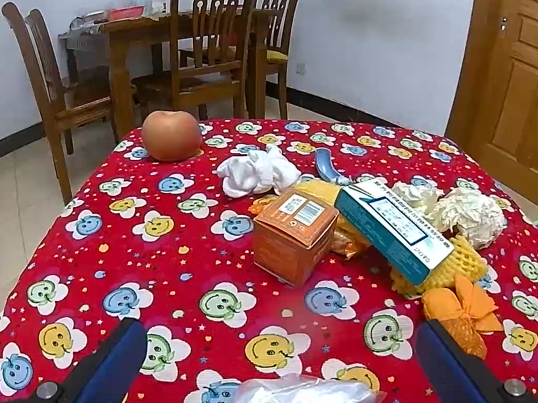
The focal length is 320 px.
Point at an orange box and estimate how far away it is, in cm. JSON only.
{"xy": [293, 239], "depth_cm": 20.4}
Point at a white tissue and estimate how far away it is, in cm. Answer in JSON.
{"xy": [259, 171], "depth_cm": 30.0}
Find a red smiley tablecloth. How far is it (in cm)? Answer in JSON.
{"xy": [194, 259], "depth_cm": 24.5}
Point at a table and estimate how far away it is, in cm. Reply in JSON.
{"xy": [121, 50], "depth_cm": 91.3}
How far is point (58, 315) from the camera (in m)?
0.184
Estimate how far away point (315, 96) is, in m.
2.119
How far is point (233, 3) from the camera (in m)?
1.008
